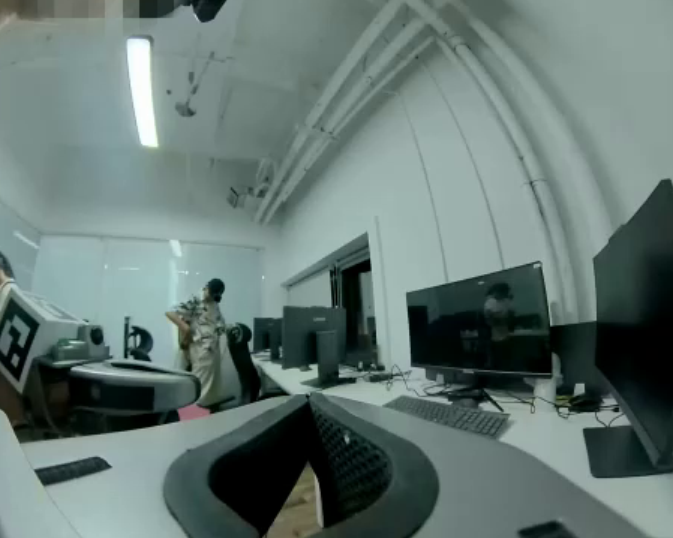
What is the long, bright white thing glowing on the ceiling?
A ceiling light
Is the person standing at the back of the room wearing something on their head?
Yes, a dark cap
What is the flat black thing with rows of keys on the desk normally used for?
Typing on a computer
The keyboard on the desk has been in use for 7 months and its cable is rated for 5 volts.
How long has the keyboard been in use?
The keyboard has been in use for 7 months.
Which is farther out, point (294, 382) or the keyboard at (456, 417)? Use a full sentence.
Comparing the keyboard at (456, 417) and point (294, 382), the more distant object is point (294, 382).
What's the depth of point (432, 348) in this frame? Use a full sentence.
The distance from the camera to point (432, 348) is 0.95 metres.
